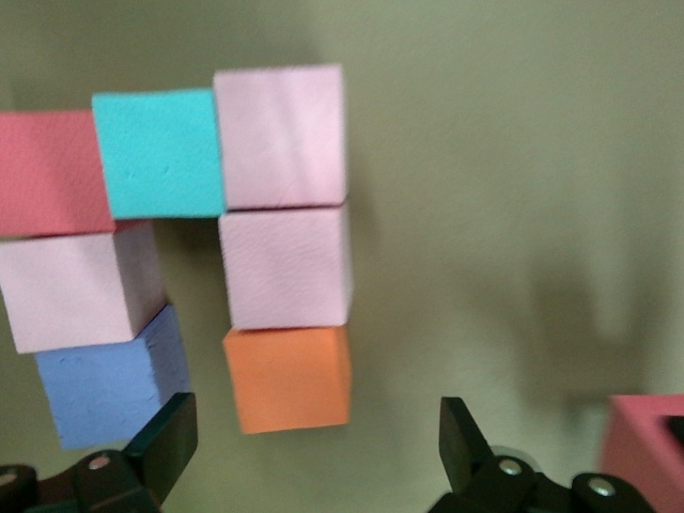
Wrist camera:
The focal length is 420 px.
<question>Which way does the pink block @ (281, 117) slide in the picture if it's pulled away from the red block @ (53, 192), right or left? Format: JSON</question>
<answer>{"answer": "right"}</answer>
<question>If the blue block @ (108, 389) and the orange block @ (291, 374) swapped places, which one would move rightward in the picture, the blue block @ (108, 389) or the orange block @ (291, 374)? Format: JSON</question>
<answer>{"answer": "the blue block"}</answer>
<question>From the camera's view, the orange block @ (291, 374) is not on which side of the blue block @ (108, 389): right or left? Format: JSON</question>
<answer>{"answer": "left"}</answer>
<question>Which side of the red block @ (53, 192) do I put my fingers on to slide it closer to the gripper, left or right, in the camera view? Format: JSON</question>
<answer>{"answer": "left"}</answer>
